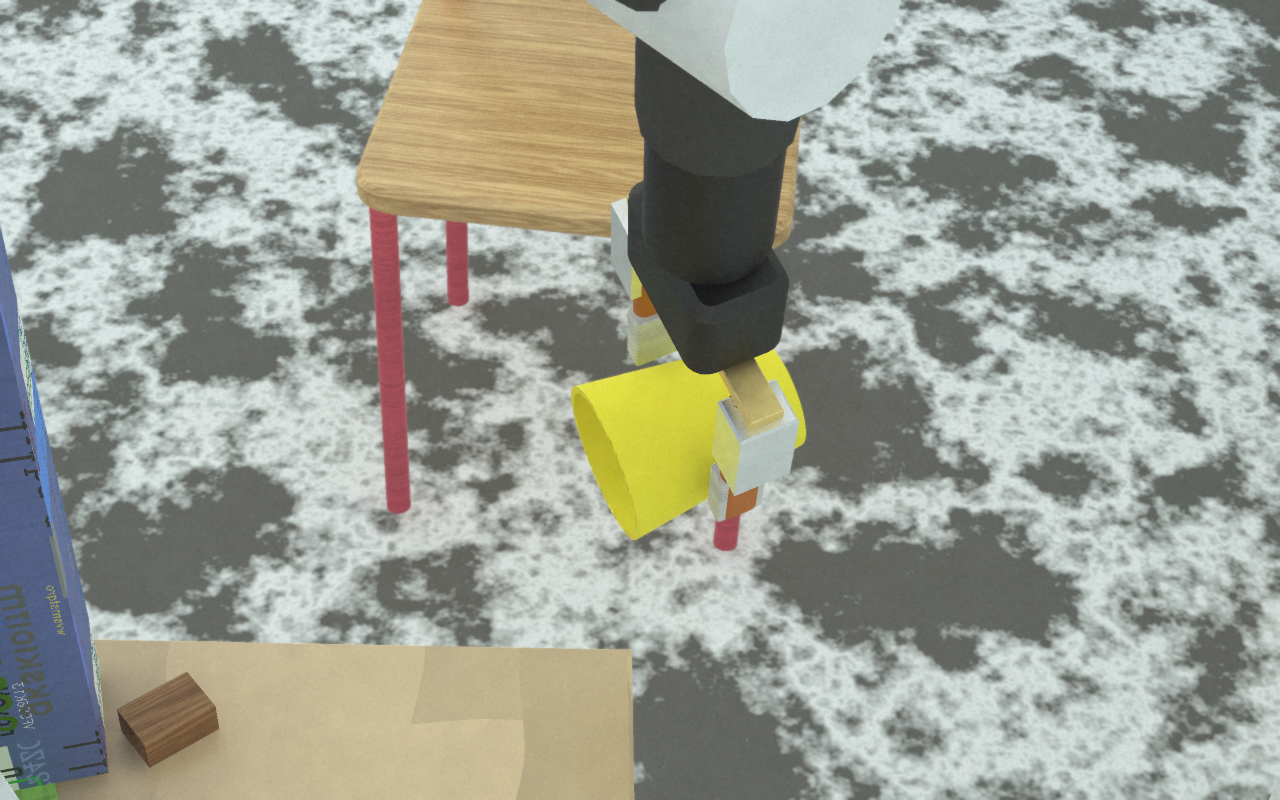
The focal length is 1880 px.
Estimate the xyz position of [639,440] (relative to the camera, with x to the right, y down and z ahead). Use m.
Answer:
(0.000, 0.016, 0.720)

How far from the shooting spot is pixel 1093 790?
1924 mm

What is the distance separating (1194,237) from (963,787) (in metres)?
1.05

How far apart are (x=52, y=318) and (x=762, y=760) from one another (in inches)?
43.05

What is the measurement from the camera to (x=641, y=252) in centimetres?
64.9

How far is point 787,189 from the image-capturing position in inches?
74.34

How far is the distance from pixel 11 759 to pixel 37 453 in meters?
0.15

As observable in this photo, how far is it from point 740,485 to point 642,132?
0.17 meters

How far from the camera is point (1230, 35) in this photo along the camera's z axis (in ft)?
10.00

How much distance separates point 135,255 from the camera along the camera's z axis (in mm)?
2490

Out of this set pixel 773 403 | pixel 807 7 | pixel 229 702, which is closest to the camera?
pixel 807 7

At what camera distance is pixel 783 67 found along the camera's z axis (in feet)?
1.61

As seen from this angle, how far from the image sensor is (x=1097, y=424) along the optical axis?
2337 mm

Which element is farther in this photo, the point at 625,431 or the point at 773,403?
the point at 625,431

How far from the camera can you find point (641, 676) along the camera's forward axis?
200.5 cm

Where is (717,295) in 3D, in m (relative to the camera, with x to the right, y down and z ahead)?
(0.026, -0.034, 0.619)

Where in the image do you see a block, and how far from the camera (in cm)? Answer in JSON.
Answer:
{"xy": [168, 719], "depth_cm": 75.6}

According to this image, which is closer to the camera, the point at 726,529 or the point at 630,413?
the point at 630,413
